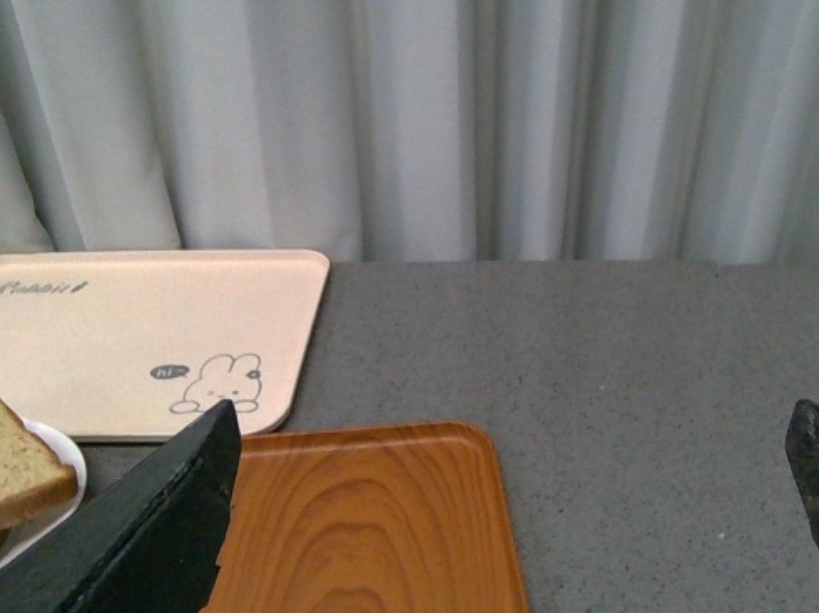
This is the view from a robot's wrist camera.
Robot, is the wood-grain tray near [368, 550] under 700 mm from your finger tips? Answer: Yes.
